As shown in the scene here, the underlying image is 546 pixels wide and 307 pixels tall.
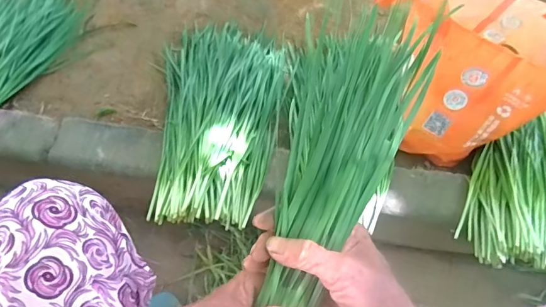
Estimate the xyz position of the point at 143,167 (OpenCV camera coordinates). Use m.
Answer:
(-0.220, 0.024, 0.693)

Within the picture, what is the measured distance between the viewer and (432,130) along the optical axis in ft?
2.158

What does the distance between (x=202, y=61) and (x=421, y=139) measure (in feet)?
1.357

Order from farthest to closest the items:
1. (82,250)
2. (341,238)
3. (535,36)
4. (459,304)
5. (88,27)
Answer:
(88,27), (459,304), (535,36), (82,250), (341,238)

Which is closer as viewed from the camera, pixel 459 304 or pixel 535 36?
pixel 535 36

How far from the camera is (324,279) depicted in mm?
283

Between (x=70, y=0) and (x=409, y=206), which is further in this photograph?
(x=70, y=0)

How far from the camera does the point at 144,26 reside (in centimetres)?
86.6

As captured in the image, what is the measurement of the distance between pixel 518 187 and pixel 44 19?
0.937 meters

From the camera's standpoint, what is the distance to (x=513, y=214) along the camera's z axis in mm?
614

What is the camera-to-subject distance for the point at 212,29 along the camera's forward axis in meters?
0.864

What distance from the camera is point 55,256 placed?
1.072 ft

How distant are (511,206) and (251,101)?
44.8 cm

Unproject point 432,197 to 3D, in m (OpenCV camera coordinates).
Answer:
(0.260, 0.072, 0.665)

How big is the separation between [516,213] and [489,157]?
10.7 cm

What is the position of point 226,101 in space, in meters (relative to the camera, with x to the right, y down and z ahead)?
(-0.078, -0.087, 0.687)

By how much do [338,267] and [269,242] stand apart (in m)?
0.056

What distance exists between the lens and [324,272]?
0.929 feet

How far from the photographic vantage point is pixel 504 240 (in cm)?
60.5

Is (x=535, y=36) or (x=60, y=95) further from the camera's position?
(x=60, y=95)

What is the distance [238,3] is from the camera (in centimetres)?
90.6

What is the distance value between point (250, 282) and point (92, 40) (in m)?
0.708

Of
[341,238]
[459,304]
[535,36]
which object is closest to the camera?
[341,238]
